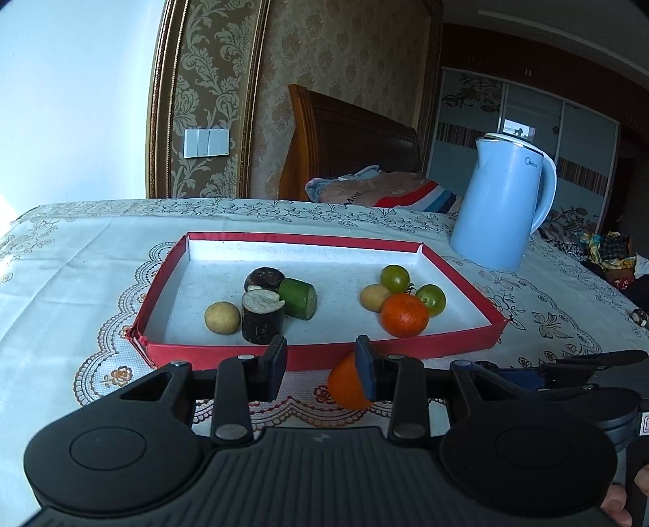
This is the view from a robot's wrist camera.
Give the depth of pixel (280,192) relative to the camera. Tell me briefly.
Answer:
Measured from the camera, pixel (280,192) is 129.9 centimeters away.
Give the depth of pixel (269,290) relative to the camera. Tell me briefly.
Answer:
Measured from the camera, pixel (269,290) is 25.1 centimeters away.
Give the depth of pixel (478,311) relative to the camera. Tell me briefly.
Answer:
Measured from the camera, pixel (478,311) is 29.9 centimeters away.
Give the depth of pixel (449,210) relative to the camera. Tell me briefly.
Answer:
Measured from the camera, pixel (449,210) is 181.2 centimeters away.
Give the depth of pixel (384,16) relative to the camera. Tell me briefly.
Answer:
Measured from the camera, pixel (384,16) is 147.6 centimeters away.
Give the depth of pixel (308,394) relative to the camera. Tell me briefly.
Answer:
Measured from the camera, pixel (308,394) is 20.2 centimeters away.
